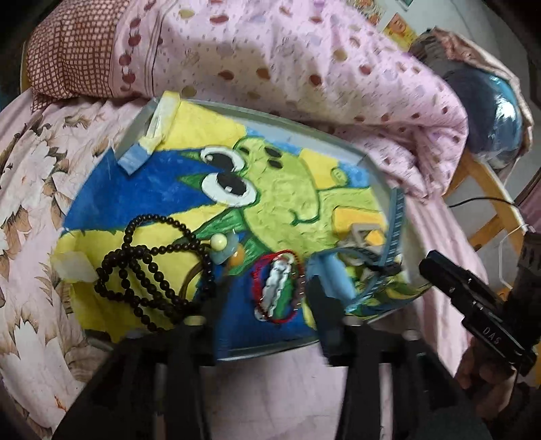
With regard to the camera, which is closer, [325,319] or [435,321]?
[325,319]

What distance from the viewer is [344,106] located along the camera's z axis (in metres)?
0.237

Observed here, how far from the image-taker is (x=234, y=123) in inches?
9.17

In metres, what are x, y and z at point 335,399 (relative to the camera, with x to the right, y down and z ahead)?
(0.050, 0.133, 0.114)

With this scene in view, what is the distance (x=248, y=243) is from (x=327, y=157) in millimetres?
206

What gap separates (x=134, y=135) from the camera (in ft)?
0.488

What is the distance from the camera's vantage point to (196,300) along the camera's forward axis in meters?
0.123

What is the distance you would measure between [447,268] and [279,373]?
0.504ft

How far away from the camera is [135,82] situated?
0.524 feet

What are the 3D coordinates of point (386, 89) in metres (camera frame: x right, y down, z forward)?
(0.158, -0.191, 0.206)

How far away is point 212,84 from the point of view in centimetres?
19.9

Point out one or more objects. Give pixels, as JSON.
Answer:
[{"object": "red cord bracelet", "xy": [276, 287]}]

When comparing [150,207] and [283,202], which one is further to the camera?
[283,202]

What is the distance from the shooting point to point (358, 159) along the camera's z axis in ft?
1.063

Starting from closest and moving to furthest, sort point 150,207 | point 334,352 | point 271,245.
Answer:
point 334,352, point 150,207, point 271,245

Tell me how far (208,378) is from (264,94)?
28.9cm

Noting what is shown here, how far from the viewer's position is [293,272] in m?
0.162

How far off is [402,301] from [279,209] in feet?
0.500
